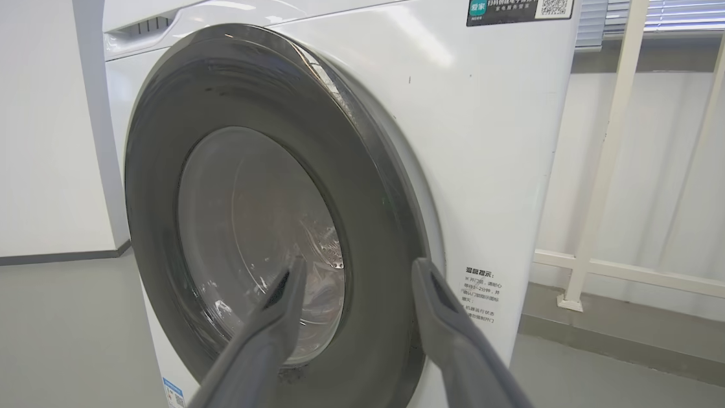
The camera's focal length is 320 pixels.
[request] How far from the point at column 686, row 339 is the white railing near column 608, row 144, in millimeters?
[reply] ~570 mm
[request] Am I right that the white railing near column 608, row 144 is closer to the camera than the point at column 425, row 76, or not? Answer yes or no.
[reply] no
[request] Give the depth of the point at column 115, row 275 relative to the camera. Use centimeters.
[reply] 122 cm from the camera.
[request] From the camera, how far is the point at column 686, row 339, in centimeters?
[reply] The camera is 84 cm from the point at column 686, row 339.
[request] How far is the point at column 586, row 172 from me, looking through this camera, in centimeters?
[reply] Roughly 90 cm from the viewpoint.
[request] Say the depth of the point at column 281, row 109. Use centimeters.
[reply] About 27 cm from the camera.
